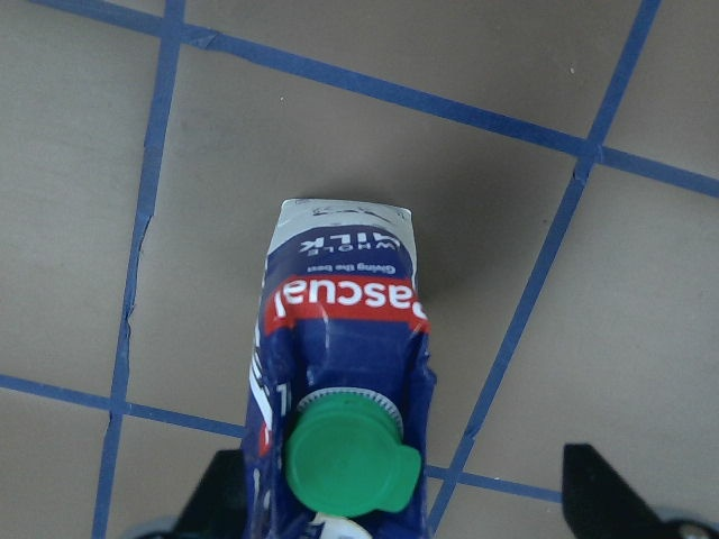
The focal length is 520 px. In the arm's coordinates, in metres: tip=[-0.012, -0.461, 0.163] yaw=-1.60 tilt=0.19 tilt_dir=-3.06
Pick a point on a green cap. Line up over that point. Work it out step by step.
Green cap: pixel (344, 463)
Spot straight below the gripper: (400, 457)
Error right in the image ≈ -0.016 m
Error up in the image ≈ 0.017 m
Image right, in the arm's axes = (cos(yaw), sin(yaw)) = (cos(-1.60), sin(-1.60)) = (-0.029, -1.000)
Image up, in the arm's axes = (-sin(yaw), cos(yaw)) = (1.000, -0.029)
Move = error right * image right + error up * image up = -0.016 * (-0.029, -1.000) + 0.017 * (1.000, -0.029) = (0.017, 0.016) m
Target = tip + move = (-0.012, -0.461) + (0.017, 0.016) = (0.005, -0.445) m
Length of the move = sqrt(0.017^2 + 0.016^2) = 0.023 m
Lined up before the move (within 0.02 m)? 0.023 >= 0.02, so no
